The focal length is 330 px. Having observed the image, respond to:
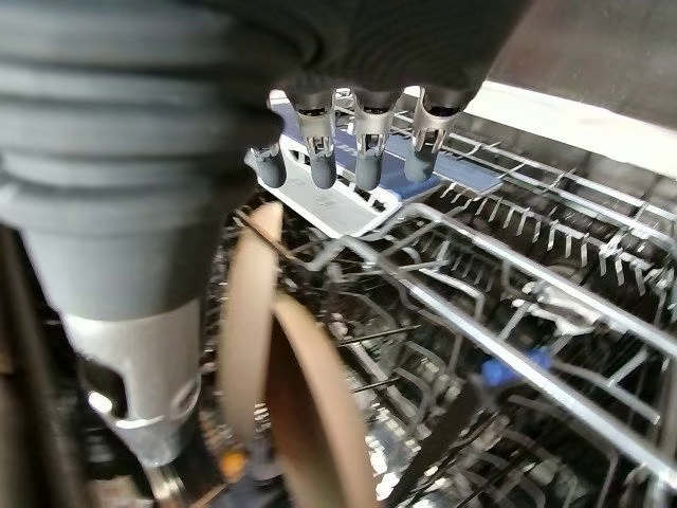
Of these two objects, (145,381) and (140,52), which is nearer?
(140,52)

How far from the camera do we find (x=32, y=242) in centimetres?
5.2

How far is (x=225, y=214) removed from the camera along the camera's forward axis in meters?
0.060

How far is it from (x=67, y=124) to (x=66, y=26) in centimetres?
1.1

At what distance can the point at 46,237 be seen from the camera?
51 millimetres

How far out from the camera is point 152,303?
6.2 cm

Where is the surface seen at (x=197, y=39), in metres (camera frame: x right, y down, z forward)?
(-0.015, -0.028, 0.040)

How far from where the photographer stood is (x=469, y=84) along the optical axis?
7.7cm

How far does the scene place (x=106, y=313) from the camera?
0.061 m

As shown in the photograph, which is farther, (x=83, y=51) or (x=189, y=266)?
(x=189, y=266)

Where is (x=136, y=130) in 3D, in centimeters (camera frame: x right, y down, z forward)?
(-2.4, -1.8, 4.4)

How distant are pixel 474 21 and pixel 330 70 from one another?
26mm

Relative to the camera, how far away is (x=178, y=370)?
3.03 inches

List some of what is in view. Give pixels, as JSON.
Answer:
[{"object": "blue strip", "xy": [443, 174]}]

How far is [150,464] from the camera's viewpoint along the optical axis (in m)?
0.097
